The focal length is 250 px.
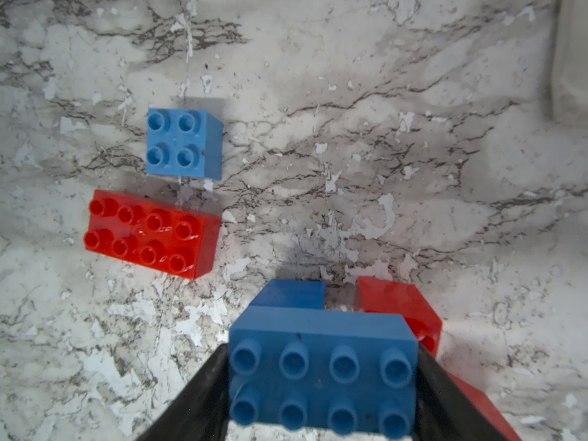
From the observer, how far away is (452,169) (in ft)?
0.420

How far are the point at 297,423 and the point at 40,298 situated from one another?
0.191 metres

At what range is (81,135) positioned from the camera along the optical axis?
0.535 ft

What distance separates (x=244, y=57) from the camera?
0.473 feet

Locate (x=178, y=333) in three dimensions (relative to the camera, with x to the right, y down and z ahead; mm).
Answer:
(-70, 65, 158)

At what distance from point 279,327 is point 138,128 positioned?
147mm

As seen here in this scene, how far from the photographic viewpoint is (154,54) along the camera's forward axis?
15.3cm

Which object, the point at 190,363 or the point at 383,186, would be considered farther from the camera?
the point at 190,363

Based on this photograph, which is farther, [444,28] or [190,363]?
[190,363]

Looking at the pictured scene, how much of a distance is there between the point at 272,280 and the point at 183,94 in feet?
0.376

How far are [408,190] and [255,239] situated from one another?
91 millimetres

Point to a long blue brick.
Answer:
[323, 382]

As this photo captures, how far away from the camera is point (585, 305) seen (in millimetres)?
119

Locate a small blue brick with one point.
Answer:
(289,294)

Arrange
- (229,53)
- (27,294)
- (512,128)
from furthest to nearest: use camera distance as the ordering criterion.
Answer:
(27,294) → (229,53) → (512,128)

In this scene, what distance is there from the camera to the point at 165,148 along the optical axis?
0.133 metres

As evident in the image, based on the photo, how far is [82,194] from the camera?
16.5 cm

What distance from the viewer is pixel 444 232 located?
0.130 m

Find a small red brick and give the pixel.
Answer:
(398,305)

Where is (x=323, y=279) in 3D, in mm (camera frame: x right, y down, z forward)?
(17, 32, 142)
